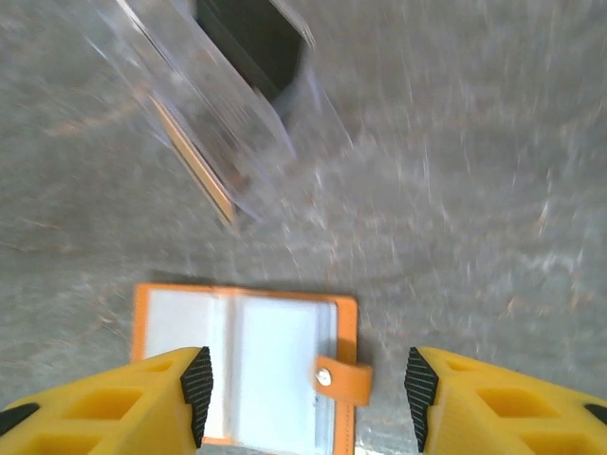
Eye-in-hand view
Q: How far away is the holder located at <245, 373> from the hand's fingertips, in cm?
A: Straight-line range from the fingertips to the holder located at <245, 373>: 16.2cm.
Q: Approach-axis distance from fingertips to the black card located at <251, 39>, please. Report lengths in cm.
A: Looking down the gripper's axis, the fingertips are behind the black card located at <251, 39> by 11.0cm.
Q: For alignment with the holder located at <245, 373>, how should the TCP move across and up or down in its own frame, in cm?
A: To center the holder located at <245, 373> on the tool axis, the gripper moves 4.0cm left and 11.8cm down.
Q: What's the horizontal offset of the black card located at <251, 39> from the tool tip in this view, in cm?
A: The off-center distance of the black card located at <251, 39> from the gripper centerline is 2.4cm left.
